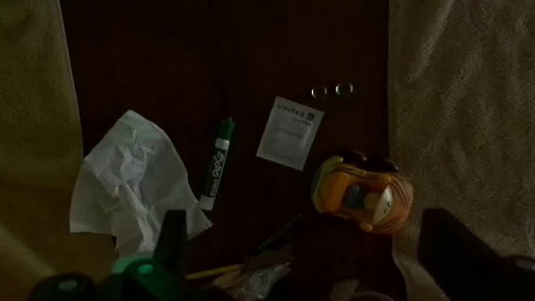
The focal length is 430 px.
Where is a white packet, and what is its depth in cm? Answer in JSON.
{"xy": [293, 122], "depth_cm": 55.0}
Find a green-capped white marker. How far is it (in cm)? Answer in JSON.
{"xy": [228, 123], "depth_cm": 54.2}
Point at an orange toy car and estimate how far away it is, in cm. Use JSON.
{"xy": [367, 196], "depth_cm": 51.1}
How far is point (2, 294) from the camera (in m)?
0.580
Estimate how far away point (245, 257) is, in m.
0.580
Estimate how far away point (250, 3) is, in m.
0.525
